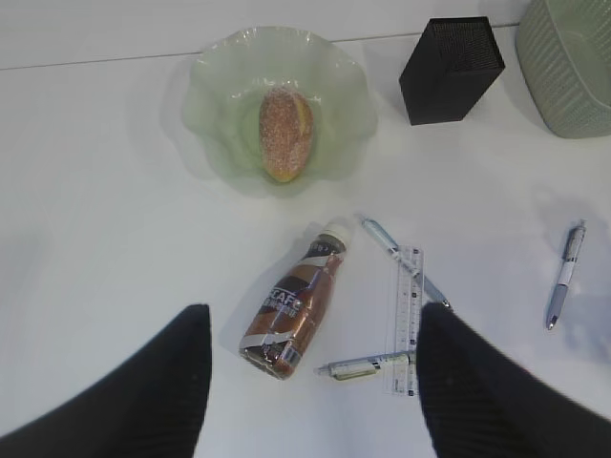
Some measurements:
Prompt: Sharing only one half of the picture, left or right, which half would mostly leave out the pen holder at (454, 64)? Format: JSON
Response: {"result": "left"}

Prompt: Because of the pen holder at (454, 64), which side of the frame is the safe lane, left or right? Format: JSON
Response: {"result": "left"}

